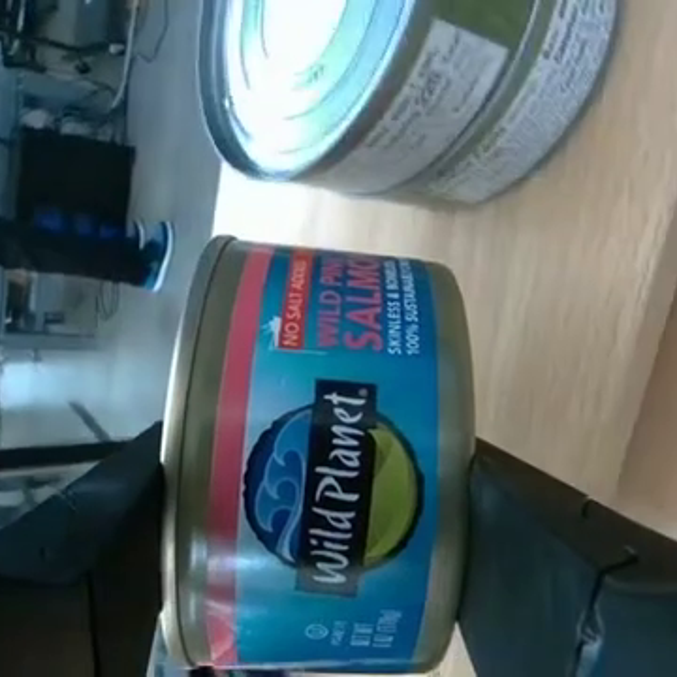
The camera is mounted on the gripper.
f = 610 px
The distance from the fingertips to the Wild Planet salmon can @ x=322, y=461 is 28 millimetres.
